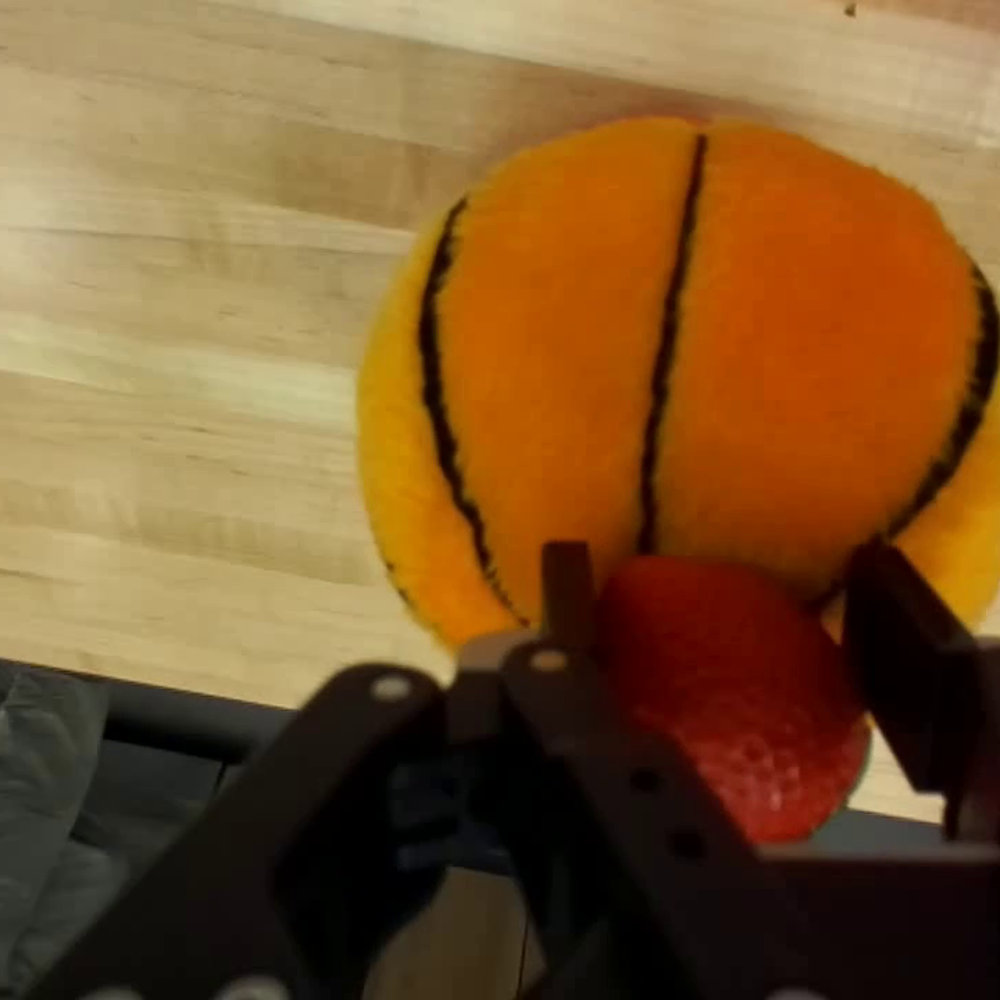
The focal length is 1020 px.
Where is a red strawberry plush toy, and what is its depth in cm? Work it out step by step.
Position in the image: (715, 681)
Edge pixels: (625, 564), (849, 793)
Size in pixels = √((849 - 625)² + (793 - 564)²) = 320 px
True size ≈ 4.6 cm
Distance from the camera = focal length × true size / size in pixels = 1020 × 4.6 / 320 = 14.7 cm
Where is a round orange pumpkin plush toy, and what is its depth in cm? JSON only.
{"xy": [667, 349], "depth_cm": 16.6}
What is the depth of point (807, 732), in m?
0.14
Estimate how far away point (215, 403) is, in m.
0.34
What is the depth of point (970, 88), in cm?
24.0
